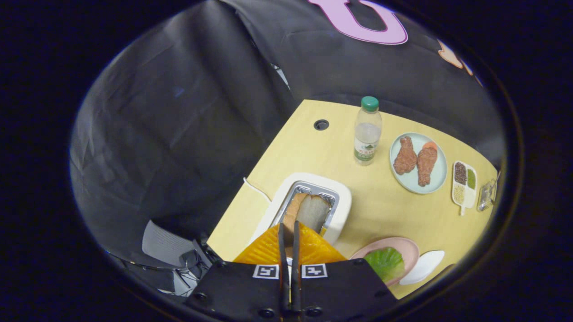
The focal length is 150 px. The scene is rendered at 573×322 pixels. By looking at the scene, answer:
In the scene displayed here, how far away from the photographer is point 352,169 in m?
0.404

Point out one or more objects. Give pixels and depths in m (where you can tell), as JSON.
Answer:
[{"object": "pink plate", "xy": [404, 245]}, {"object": "bottle", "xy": [368, 131], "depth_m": 0.264}, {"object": "small dish", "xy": [425, 267]}, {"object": "bread", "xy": [310, 210]}, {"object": "divided tray", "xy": [464, 184]}, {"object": "toaster", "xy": [341, 202], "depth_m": 0.203}]

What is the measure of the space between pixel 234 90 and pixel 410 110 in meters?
0.804

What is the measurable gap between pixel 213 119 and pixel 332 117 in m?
0.494

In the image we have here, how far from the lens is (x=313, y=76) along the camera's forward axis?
59.2 centimetres

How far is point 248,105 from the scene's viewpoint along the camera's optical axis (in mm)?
657

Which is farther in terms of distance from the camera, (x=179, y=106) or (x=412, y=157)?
(x=179, y=106)

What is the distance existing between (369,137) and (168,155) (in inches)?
26.37

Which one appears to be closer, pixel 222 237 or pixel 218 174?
pixel 222 237

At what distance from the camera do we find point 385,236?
25.7cm

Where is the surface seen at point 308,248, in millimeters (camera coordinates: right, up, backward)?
(15, -73, -90)

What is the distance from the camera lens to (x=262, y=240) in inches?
3.97

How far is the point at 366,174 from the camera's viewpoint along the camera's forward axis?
1.244ft

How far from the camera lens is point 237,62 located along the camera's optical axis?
487 millimetres

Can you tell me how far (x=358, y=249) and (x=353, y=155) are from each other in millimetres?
315

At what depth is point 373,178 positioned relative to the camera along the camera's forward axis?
0.363 meters

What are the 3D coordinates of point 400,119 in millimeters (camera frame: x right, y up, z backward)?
(431, 187, -420)

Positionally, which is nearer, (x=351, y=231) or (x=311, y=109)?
(x=351, y=231)
